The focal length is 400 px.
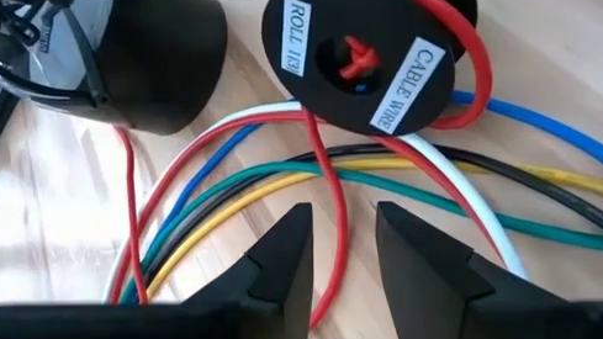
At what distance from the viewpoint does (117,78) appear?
20.0cm

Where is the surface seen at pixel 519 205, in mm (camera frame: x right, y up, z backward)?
(75, -12, -136)

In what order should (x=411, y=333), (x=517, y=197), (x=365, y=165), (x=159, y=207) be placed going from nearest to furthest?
(x=411, y=333), (x=517, y=197), (x=365, y=165), (x=159, y=207)

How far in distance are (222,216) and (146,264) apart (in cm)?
7.4

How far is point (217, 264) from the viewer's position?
224 mm

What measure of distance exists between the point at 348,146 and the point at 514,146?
0.220ft

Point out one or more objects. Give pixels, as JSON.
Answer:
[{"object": "coloured wires", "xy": [283, 186]}]

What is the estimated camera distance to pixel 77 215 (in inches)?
13.17

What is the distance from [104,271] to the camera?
295mm

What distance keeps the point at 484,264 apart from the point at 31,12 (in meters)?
0.244

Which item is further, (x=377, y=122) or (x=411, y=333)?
(x=377, y=122)

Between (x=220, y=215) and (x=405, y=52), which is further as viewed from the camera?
(x=220, y=215)

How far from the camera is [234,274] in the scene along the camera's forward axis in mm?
67

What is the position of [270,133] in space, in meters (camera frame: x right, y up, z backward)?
(-0.016, 0.019, -0.213)

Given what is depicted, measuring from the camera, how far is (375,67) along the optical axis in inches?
4.87

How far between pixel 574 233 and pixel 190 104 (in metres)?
0.203

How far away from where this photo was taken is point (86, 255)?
12.35 inches

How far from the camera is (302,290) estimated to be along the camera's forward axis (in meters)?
0.082
